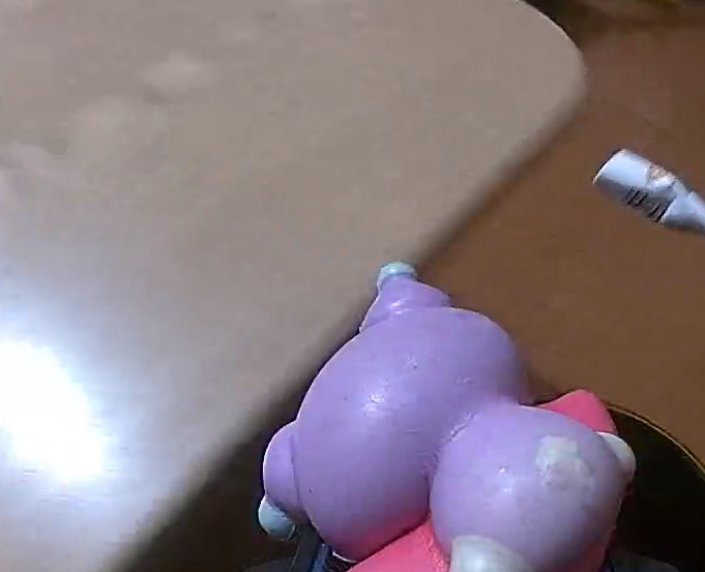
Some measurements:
How far from point <326, 101> is point <312, 506> (cm)?
Answer: 19
I want the one farther from the camera, point <655, 327> or point <128, 36>.
Answer: point <655, 327>
How much distance separates the camera from point <558, 460> (cm)?
Answer: 8
